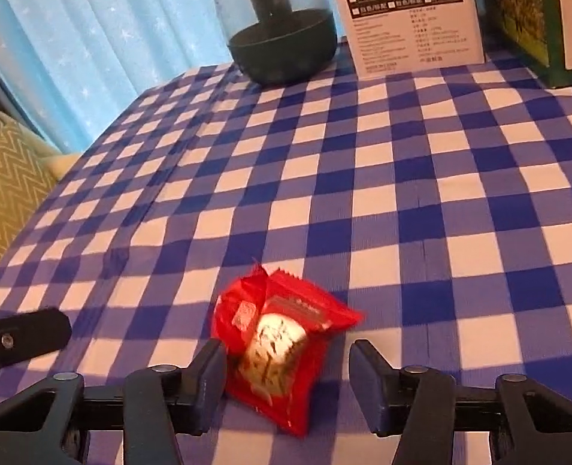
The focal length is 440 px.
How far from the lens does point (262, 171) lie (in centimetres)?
35.4

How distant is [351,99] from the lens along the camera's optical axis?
16.10 inches

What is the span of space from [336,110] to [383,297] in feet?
0.741

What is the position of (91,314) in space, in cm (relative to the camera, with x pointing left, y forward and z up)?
(13.7, 29.2, -5.7)

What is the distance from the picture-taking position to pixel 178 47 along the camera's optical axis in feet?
2.930

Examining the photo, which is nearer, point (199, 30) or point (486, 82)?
point (486, 82)

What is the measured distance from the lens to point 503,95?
33.0 centimetres

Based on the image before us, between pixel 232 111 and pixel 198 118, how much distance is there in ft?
0.139

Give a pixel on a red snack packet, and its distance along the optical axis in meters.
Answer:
(282, 355), 0.181 meters

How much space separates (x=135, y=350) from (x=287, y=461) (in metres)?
0.124

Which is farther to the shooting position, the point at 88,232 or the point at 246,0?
the point at 246,0

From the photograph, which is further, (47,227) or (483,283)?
(47,227)

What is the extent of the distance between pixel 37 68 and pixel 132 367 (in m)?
1.196

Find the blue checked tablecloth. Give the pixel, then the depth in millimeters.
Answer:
(468, 211), 251 millimeters

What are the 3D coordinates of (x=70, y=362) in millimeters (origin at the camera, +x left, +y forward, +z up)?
(142, 261, -85)

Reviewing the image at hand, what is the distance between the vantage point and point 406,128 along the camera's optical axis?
337mm

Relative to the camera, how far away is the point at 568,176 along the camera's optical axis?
241mm

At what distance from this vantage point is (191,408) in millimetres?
90

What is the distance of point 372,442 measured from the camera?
17.1 centimetres
